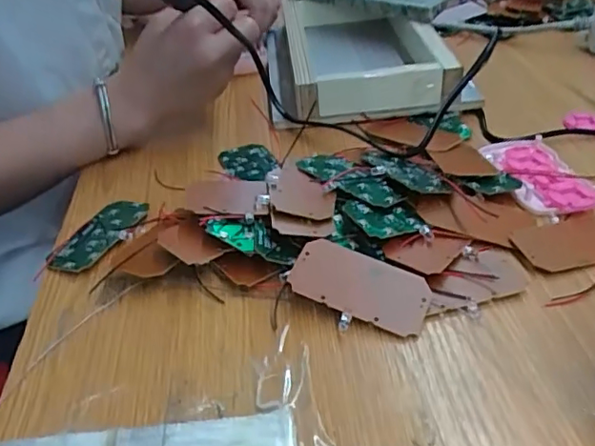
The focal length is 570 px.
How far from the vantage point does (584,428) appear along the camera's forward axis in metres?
0.248

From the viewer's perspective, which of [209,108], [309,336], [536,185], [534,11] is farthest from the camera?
[534,11]

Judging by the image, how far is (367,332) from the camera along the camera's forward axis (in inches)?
11.73

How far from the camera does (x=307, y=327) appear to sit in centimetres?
30.1

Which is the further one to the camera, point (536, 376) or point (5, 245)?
point (5, 245)

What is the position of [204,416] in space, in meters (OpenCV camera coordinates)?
(-0.042, 0.088, 0.258)

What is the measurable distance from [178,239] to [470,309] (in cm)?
16.9

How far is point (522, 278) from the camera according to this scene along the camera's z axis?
0.322m

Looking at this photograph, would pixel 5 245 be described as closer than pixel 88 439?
No

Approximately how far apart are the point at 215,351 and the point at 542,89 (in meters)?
0.544

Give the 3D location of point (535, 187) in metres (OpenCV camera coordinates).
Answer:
(0.163, -0.024, 0.390)

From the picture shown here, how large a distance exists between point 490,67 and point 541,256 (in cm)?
40.3

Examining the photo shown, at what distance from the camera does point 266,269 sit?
331 millimetres

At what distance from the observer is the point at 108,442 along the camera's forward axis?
0.248 m

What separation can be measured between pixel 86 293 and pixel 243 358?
0.109 m

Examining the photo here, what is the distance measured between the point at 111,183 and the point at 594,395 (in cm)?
35.3

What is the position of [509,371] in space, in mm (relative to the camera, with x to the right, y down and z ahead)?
(102, 71, 275)

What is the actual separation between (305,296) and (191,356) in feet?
0.221

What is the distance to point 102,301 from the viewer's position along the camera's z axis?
326mm

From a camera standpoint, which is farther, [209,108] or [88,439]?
[209,108]

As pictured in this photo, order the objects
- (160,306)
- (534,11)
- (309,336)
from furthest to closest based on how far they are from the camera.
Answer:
(534,11) > (160,306) > (309,336)

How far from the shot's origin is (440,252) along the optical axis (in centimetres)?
33.6

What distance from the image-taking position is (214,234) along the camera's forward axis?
0.333 meters
